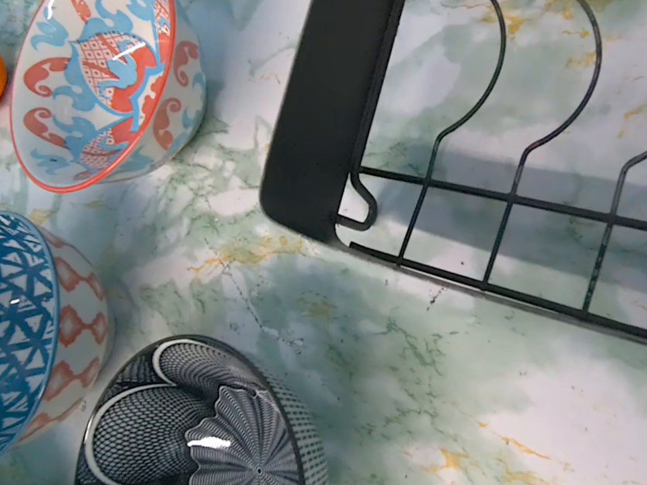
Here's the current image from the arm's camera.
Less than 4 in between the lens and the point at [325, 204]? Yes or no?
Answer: No
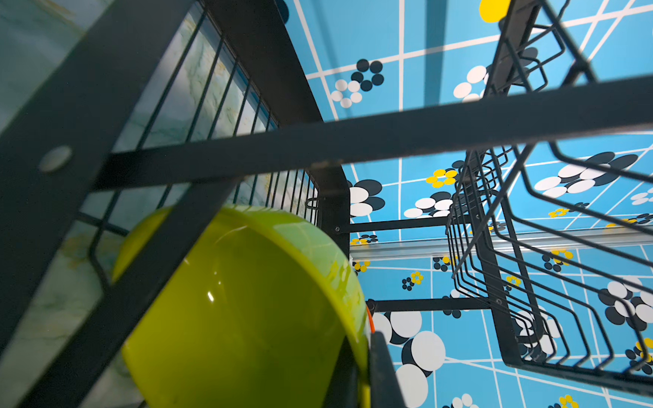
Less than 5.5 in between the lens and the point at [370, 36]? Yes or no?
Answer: No
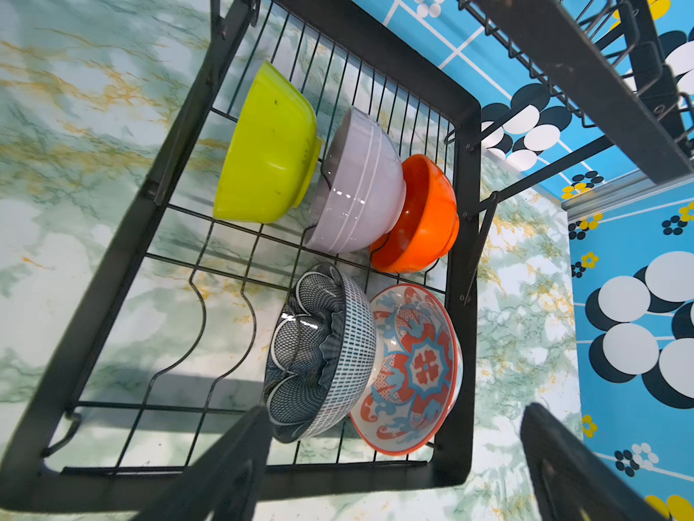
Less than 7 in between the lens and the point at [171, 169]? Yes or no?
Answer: No
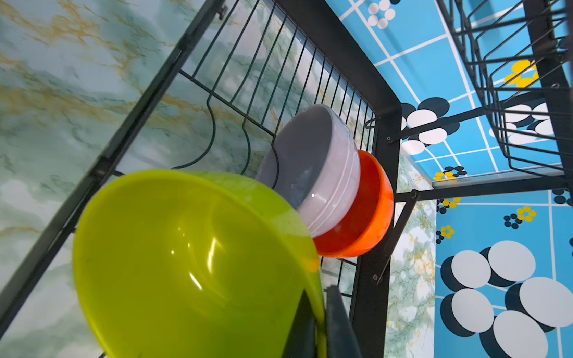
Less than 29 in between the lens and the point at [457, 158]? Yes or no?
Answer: Yes
